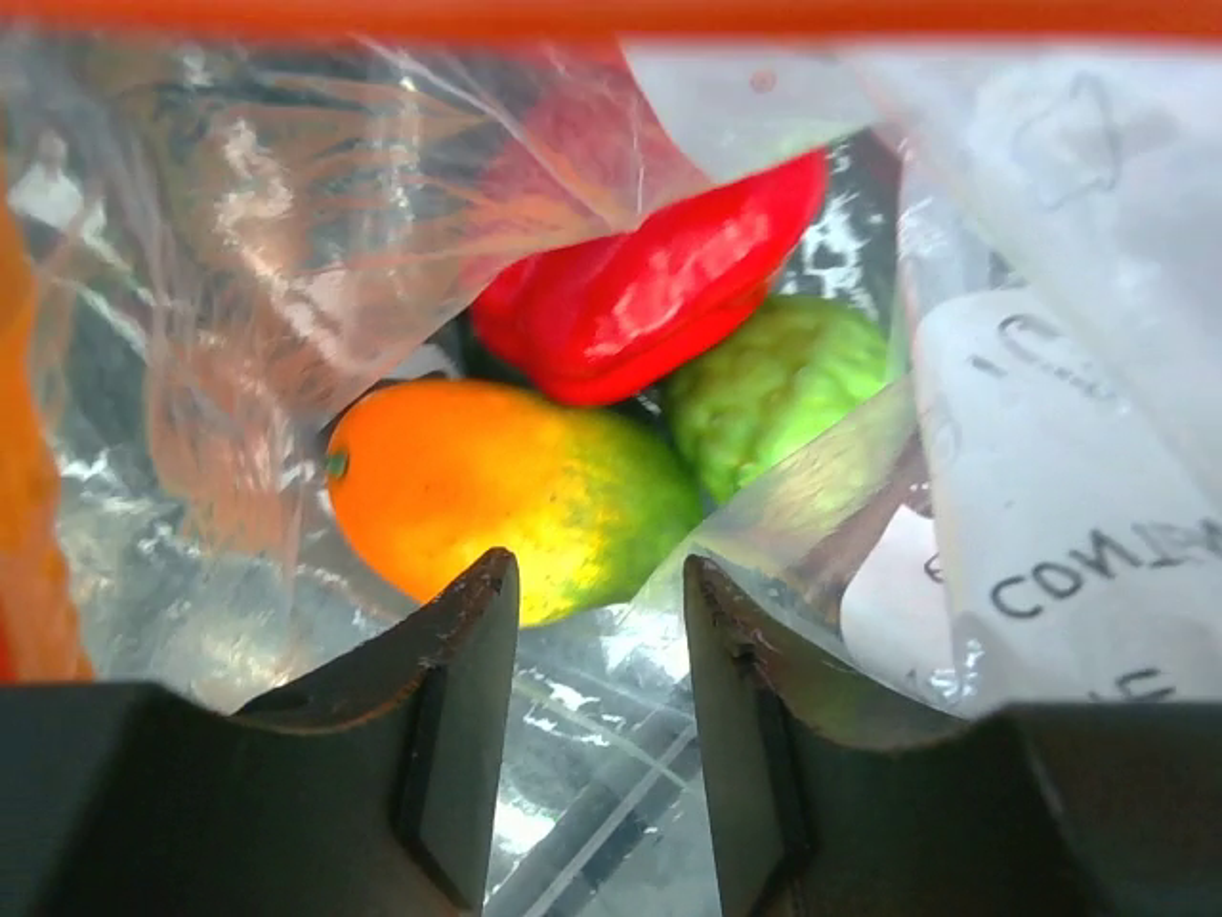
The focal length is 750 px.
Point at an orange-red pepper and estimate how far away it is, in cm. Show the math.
Position in the image: (596, 316)
Edge pixels: (499, 356), (793, 247)
Apparent span = √((793 − 499)² + (356 − 247)²) = 314 px
Actual span ≈ 8.4 cm
Depth = focal length × actual span ÷ apparent span = 750 × 8.4 ÷ 314 = 20.1 cm
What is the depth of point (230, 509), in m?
0.205
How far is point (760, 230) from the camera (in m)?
0.184
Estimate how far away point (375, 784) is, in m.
0.054
